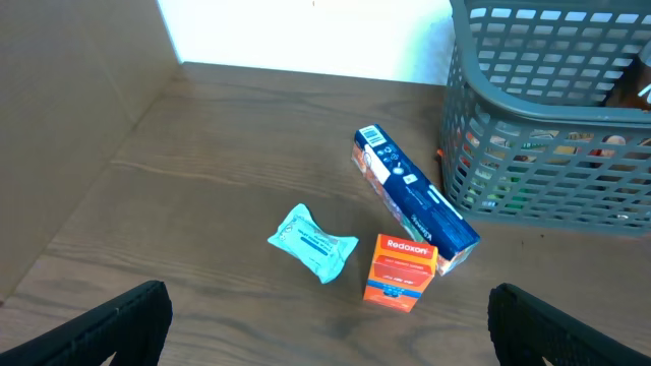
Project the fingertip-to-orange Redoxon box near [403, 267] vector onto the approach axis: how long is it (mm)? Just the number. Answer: 215
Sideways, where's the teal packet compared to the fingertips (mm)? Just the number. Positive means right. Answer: -9
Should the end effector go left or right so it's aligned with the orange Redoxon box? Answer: right
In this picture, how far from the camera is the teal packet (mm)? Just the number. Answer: 487
